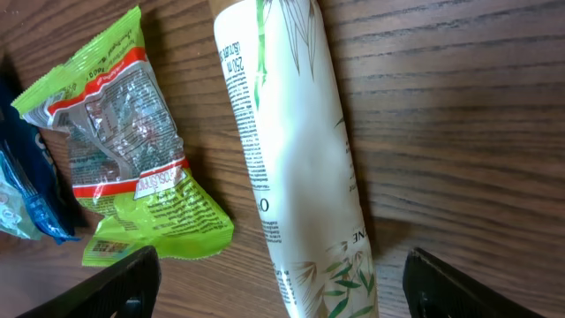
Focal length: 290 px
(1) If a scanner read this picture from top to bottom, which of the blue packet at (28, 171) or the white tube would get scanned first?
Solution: The white tube.
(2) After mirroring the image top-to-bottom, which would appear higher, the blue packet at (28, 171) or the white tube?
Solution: The blue packet.
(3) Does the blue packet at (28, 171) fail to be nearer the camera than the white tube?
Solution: Yes.
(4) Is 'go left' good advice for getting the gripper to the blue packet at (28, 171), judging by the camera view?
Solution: Yes.
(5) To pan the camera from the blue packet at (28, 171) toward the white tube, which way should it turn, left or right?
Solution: Right.
